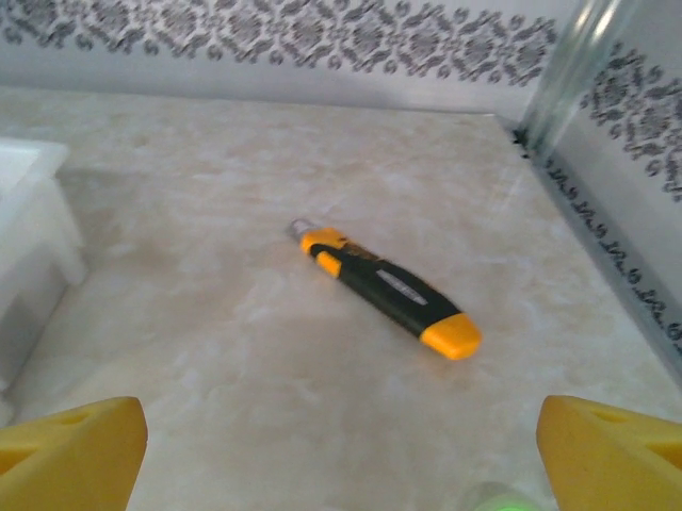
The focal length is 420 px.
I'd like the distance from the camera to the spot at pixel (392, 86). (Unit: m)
Its depth is about 0.456 m.
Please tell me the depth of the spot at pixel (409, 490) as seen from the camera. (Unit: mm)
205 mm or so.
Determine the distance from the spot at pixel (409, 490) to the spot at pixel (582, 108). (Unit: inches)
Around 17.2 in.
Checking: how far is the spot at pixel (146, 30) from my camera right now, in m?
Maybe 0.388 m.
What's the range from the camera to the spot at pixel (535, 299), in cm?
30.1 cm from the camera.
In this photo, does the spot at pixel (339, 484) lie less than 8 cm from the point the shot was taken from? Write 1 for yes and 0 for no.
0
